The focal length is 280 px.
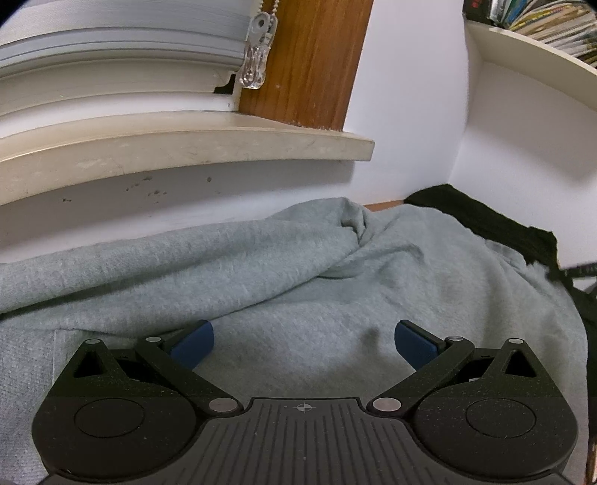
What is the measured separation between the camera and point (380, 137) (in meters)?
0.400

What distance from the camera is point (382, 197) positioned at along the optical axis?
47.8 centimetres

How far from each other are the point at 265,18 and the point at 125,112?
0.169m

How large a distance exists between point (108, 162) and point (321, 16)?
0.228m

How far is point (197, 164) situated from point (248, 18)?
19.3 cm

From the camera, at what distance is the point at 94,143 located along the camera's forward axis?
11.7cm

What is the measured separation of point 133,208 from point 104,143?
0.079 metres

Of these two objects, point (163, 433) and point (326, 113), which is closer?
point (163, 433)

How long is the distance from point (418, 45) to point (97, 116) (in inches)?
18.57

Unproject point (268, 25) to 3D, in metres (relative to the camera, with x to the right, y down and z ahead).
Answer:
(-0.035, -0.225, 0.206)

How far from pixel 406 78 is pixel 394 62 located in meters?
0.048

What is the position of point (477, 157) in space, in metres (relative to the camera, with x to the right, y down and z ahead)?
(0.483, -0.270, 0.640)

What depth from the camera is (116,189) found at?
17.5cm

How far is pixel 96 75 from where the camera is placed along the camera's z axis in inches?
6.48

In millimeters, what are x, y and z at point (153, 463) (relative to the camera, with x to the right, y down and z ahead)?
(-29, 40, 36)

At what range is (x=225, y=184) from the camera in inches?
9.76

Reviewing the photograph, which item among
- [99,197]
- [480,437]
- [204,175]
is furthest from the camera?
[204,175]

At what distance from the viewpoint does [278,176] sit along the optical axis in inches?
11.35

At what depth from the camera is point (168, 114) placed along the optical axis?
0.717 feet

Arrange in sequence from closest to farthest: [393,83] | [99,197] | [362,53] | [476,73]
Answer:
[99,197]
[362,53]
[393,83]
[476,73]

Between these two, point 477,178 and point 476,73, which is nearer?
point 476,73

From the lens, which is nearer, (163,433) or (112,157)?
(163,433)

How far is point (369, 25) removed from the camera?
0.874 feet
